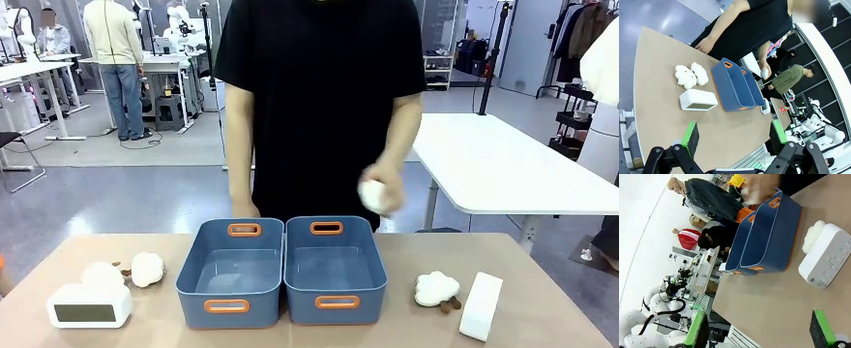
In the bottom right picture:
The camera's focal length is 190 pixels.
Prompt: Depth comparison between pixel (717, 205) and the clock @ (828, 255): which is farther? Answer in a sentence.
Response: Comparing the clock @ (828, 255) and pixel (717, 205), the more distant object is pixel (717, 205).

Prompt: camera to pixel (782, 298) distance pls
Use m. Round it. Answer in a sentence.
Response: The range from the camera to pixel (782, 298) is 0.5m.

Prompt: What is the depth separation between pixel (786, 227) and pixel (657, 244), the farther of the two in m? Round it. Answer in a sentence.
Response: The camera's distance to pixel (657, 244) is greater than its distance to pixel (786, 227) by 4.0m.

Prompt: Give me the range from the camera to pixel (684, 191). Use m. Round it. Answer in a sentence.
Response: Pixel (684, 191) appears at a camera distance of 2.2m.

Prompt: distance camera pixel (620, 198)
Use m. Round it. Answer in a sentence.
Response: From the viewpoint of this photo, pixel (620, 198) is 4.1m away.

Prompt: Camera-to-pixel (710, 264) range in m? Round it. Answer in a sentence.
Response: The distance between the lens and pixel (710, 264) is 2.2m.

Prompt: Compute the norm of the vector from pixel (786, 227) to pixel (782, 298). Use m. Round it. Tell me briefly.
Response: Straight-line distance, pixel (786, 227) to pixel (782, 298): 0.2m.

